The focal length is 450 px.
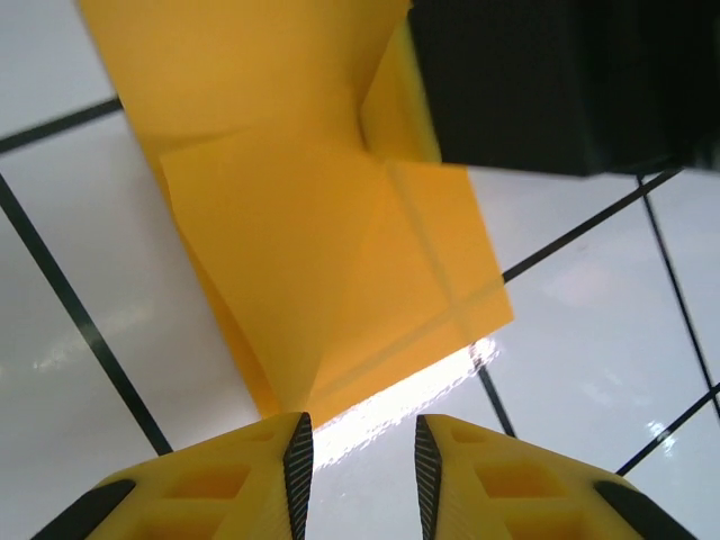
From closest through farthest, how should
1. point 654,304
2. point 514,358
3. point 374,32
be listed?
point 374,32 → point 514,358 → point 654,304

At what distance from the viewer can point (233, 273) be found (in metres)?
0.129

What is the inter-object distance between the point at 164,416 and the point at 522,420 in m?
0.124

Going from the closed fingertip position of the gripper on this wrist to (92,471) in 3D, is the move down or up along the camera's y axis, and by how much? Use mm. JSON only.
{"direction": "down", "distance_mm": 20}

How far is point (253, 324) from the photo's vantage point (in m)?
0.132

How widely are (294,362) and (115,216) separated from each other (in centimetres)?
6.5

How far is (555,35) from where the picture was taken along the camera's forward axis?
0.086 m

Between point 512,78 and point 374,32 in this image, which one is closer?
point 512,78

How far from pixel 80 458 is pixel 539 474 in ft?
0.380

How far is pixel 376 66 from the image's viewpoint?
0.141 m

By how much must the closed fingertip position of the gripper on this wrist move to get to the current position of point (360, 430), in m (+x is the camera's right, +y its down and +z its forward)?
(-0.001, 0.017, 0.051)

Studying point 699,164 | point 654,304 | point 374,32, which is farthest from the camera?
point 654,304

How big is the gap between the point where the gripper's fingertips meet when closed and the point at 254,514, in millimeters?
41

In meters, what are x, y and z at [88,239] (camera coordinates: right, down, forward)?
(-0.071, -0.009, 0.117)

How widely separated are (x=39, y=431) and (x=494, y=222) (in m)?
0.151

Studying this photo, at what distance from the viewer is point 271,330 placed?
0.134 meters

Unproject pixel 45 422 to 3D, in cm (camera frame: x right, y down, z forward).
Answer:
(-8.2, 3.9, 11.5)

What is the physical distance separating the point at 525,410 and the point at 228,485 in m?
0.128

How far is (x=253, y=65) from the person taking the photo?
12.9 centimetres

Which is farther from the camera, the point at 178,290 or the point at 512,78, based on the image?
the point at 178,290

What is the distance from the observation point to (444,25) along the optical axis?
9.8 centimetres

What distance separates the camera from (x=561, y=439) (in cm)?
17.2

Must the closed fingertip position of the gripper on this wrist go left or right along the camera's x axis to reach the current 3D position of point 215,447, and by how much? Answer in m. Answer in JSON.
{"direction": "left", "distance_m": 0.025}

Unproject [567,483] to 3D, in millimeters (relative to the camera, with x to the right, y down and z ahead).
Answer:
(30, 30, 62)

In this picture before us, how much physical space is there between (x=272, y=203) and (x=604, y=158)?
8.7cm

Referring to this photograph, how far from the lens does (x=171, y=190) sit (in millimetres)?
123

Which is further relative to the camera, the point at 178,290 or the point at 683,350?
the point at 683,350
